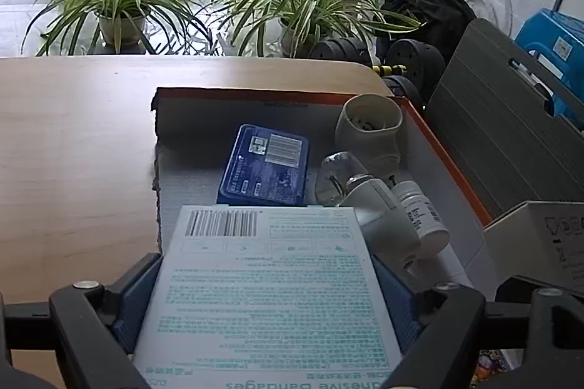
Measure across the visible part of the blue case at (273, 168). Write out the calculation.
Real span ≈ 5.7 cm
Edge pixels: (226, 163), (307, 172)
Apparent span = √((307 − 226)² + (172 − 163)²) = 81 px
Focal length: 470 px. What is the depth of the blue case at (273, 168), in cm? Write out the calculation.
Depth = focal length × real span ÷ apparent span = 470 × 5.7 ÷ 81 = 33.1 cm
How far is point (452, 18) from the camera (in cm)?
126.3
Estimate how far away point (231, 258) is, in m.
0.145
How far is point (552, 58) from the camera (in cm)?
73.6
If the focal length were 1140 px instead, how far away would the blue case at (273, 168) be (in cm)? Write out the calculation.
Depth = focal length × real span ÷ apparent span = 1140 × 5.7 ÷ 81 = 80.2 cm
